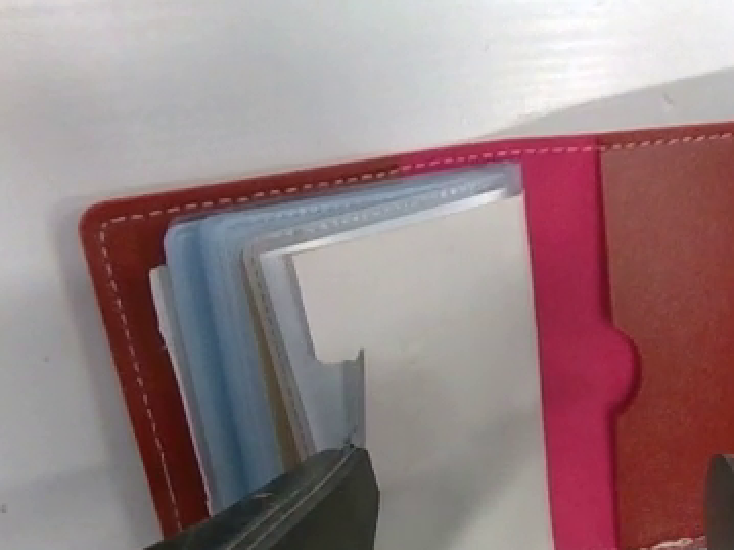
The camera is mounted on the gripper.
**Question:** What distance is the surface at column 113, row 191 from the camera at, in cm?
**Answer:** 16.5

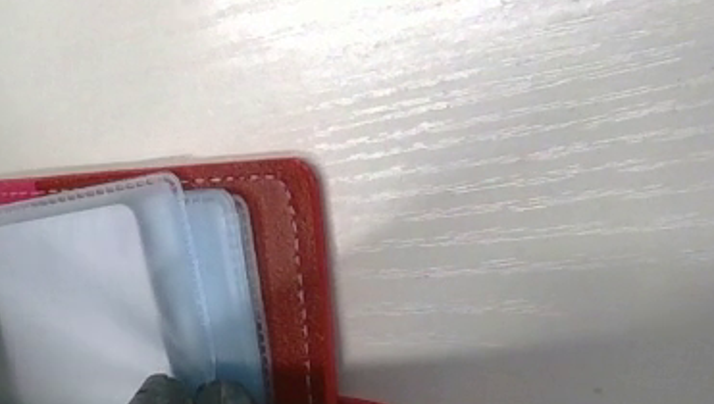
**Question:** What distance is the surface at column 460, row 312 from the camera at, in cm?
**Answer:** 13.2

